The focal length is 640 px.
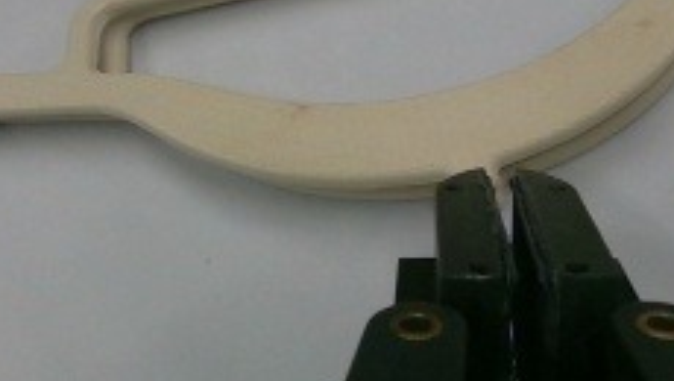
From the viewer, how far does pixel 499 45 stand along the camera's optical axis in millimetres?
134

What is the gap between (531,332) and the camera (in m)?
0.078

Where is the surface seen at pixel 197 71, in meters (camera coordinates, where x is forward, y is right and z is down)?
(0.149, -0.030, -0.027)

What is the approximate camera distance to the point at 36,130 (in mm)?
150

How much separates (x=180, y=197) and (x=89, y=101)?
30 mm

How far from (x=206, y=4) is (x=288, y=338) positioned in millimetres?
85

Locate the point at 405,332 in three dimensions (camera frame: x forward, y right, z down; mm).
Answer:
(70, 8, 16)

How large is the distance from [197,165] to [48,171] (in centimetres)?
3.2

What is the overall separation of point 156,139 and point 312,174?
0.131 ft

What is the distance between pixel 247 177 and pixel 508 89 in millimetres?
53

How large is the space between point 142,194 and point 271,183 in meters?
0.028

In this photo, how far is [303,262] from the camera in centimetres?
12.1

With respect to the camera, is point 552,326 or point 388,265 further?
point 388,265

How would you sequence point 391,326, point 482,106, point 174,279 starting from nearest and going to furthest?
point 391,326
point 482,106
point 174,279

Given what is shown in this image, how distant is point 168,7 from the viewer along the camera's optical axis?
0.517 feet

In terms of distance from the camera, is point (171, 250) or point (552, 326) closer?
point (552, 326)

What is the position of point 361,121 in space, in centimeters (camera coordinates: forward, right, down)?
(11.5, 0.5, -1.2)

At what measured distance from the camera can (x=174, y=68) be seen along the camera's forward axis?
0.151 meters

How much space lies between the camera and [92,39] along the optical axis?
154 mm

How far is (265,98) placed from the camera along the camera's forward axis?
0.132 m

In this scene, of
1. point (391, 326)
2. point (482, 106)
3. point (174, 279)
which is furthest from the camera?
point (174, 279)

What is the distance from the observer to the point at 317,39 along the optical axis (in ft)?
0.478

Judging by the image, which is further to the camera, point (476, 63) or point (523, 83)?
point (476, 63)
